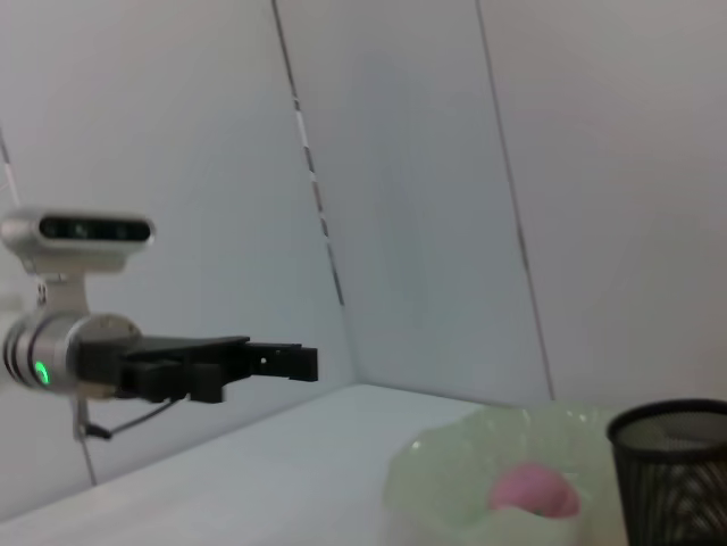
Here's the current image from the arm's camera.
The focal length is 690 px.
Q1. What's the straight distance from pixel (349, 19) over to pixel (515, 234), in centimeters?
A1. About 36.0 centimetres.

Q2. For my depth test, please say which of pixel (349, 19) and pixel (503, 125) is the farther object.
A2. I'd go with pixel (349, 19).

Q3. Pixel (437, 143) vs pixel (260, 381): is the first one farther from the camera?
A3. no

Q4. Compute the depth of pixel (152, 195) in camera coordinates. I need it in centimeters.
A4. I'd estimate 92.2 centimetres.

